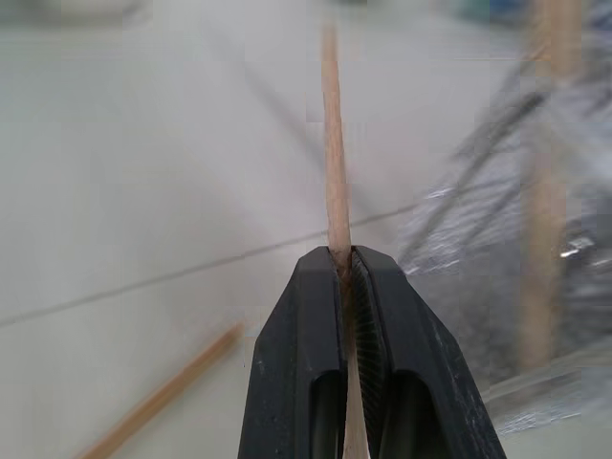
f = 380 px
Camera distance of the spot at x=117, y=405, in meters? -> roughly 0.155 m
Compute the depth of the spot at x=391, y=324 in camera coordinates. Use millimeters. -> roughly 65 mm
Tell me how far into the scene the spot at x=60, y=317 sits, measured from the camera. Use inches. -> roughly 6.7 in
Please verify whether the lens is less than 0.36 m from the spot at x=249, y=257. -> yes
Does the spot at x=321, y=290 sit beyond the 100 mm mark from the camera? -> no
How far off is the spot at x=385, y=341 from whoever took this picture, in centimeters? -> roughly 6.3 cm
